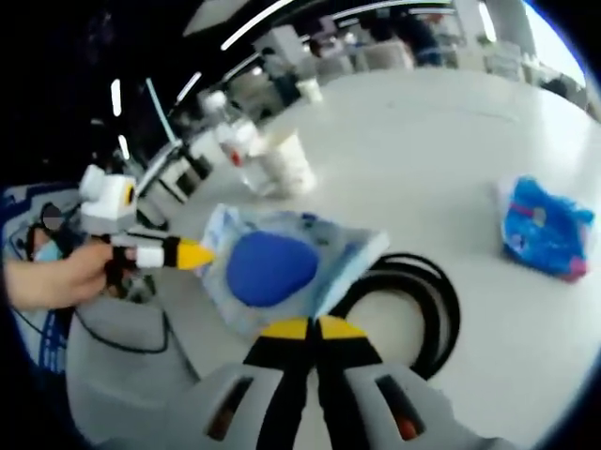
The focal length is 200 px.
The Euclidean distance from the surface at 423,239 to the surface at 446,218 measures 3.5 centimetres.
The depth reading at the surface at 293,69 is 254.3 centimetres.
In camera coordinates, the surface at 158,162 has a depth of 41.1 centimetres.
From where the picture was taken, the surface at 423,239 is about 15.9 centimetres away.
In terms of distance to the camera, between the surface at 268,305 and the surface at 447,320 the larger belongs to the surface at 268,305.
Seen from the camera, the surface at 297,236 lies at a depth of 19.2 centimetres.
